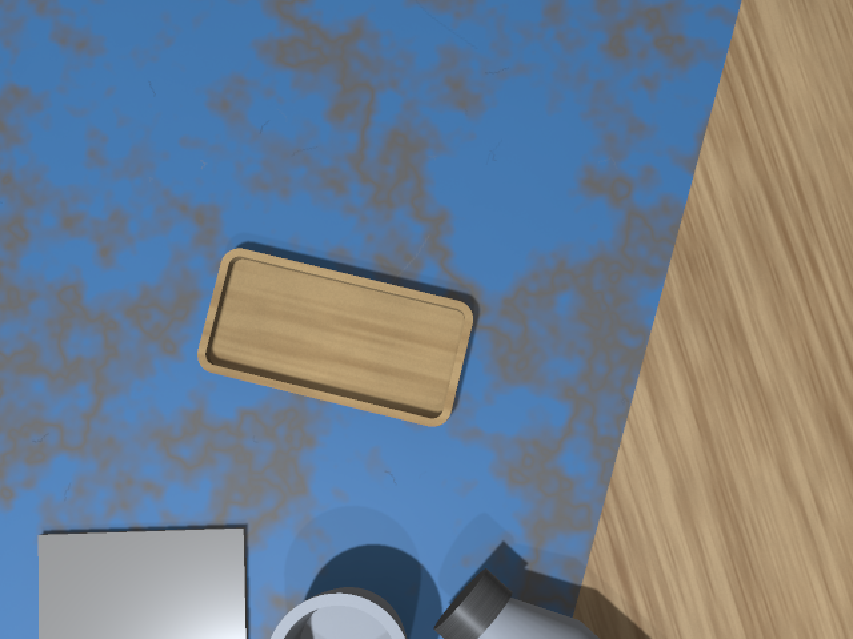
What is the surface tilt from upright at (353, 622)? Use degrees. 90 degrees.
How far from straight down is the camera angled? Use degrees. 5 degrees.
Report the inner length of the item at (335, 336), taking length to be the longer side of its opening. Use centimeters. 9.7 cm.
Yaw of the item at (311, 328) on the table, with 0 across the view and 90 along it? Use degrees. 14 degrees.
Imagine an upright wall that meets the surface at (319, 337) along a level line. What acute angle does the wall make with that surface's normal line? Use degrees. 0 degrees.
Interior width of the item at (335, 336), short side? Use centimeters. 4.5 cm.
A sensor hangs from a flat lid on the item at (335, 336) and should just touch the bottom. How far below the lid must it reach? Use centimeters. 0.8 cm.
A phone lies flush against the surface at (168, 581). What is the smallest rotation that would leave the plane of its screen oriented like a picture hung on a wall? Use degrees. 90 degrees.
